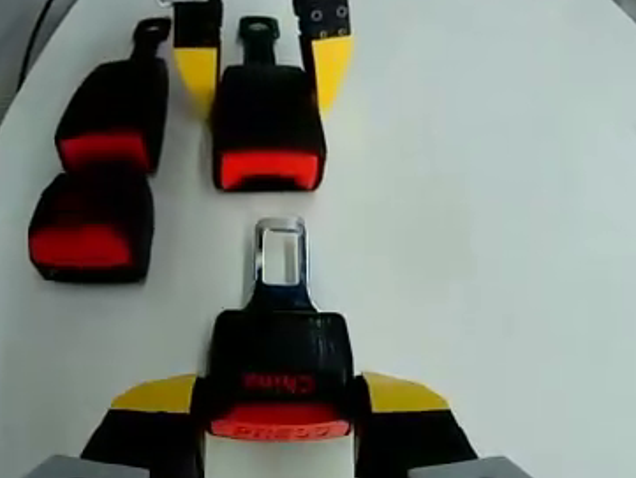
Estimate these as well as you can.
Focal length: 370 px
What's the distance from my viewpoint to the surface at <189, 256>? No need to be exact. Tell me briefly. That's 15 cm.
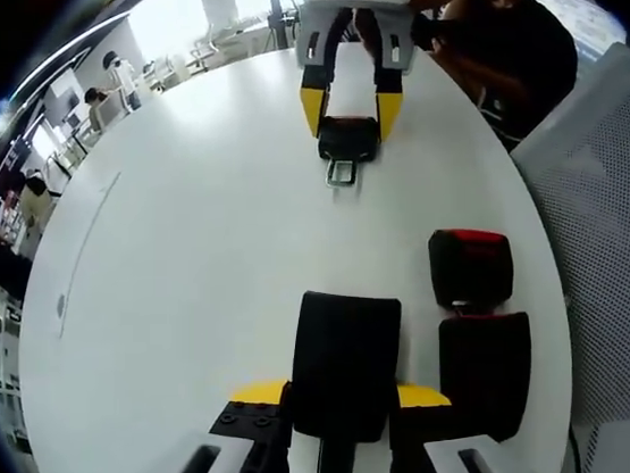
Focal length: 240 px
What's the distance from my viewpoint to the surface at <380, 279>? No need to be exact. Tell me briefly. That's 14 cm.
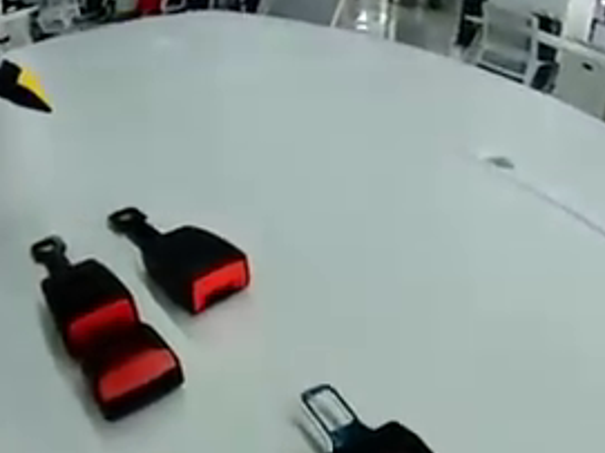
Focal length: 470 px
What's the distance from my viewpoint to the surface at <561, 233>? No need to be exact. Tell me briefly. That's 48 cm.
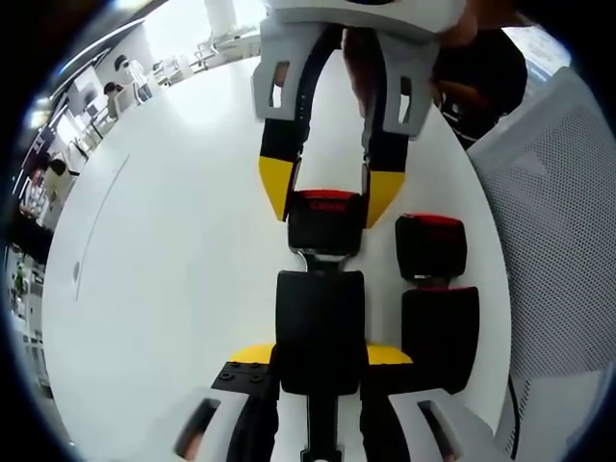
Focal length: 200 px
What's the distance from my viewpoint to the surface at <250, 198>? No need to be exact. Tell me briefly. That's 16 cm.
